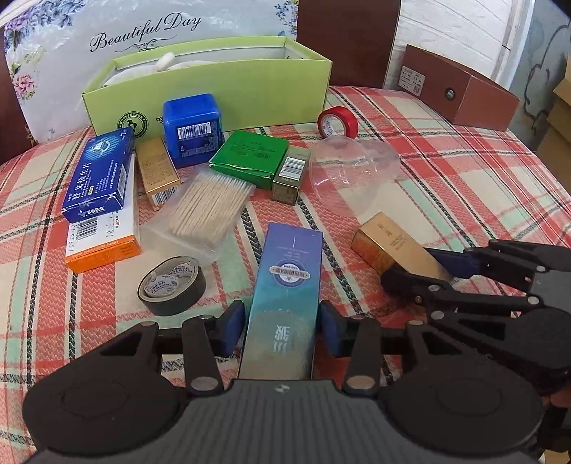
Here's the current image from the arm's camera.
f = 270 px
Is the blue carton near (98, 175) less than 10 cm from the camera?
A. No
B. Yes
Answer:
A
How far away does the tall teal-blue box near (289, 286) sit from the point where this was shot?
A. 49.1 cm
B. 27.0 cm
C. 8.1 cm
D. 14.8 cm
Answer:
D
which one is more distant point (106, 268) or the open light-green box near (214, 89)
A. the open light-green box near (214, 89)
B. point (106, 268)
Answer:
A
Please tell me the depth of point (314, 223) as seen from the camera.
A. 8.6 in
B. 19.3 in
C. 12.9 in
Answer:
A
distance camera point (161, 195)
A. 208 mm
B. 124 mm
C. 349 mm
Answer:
A
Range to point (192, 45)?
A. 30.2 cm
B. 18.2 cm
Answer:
A
